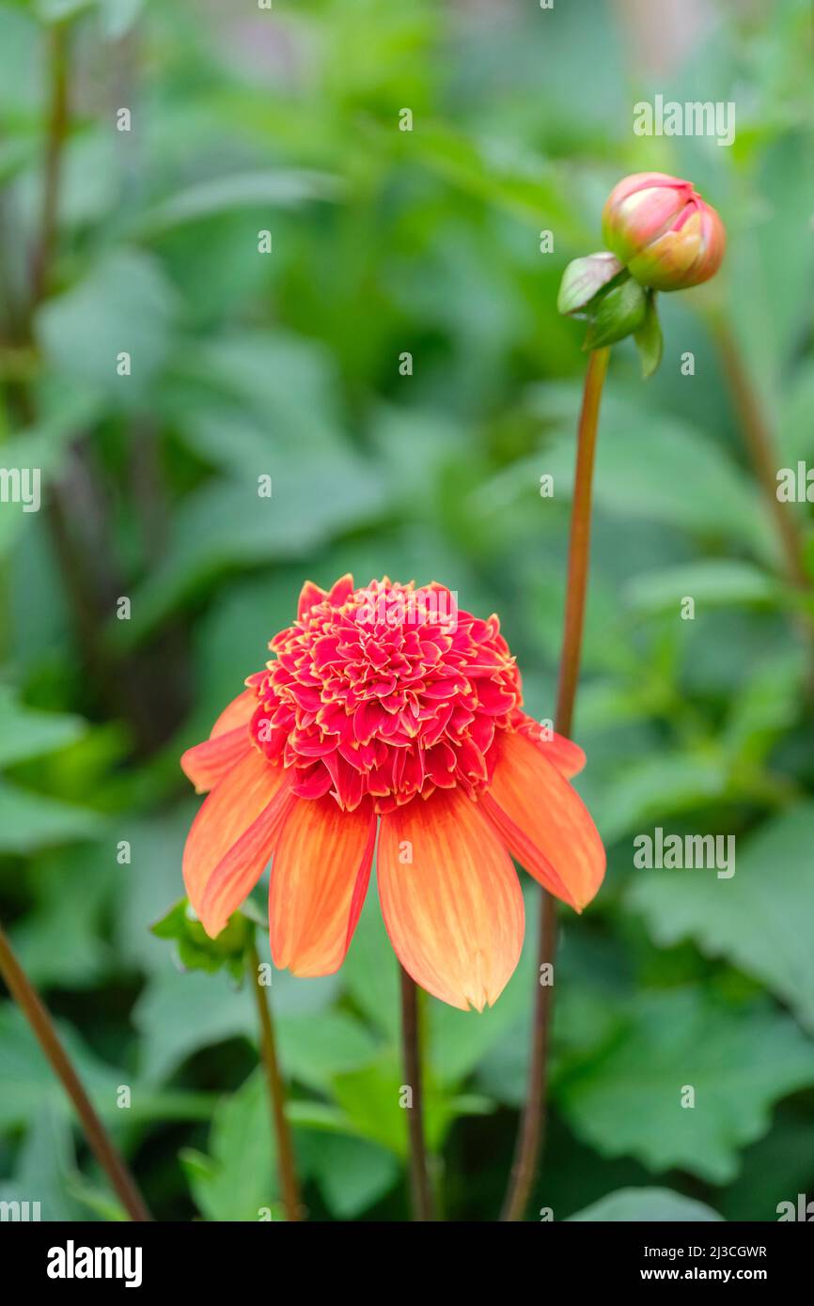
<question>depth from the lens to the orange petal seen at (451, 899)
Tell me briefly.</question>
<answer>376 mm or so.</answer>
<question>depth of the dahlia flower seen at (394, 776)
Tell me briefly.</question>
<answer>373 mm or so.</answer>
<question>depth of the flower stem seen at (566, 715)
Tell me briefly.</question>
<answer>406 mm or so.</answer>
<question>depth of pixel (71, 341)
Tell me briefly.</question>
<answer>607 mm or so.</answer>
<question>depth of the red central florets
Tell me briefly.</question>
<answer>376 mm or so.</answer>
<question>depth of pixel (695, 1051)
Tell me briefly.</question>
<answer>540 mm or so.</answer>
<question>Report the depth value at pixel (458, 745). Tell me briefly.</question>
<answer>Somewhere near 379 mm.</answer>
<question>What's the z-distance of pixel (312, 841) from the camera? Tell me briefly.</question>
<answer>381 mm from the camera.</answer>
